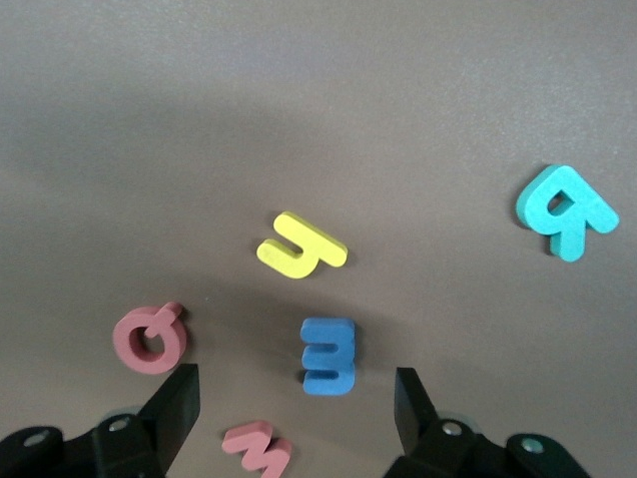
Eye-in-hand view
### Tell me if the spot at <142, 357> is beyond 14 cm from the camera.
Yes

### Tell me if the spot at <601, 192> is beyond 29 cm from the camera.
No

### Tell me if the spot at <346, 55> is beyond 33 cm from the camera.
No

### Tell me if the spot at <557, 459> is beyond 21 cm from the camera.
No

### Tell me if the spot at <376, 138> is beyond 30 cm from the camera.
No

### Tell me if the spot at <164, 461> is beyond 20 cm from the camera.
No

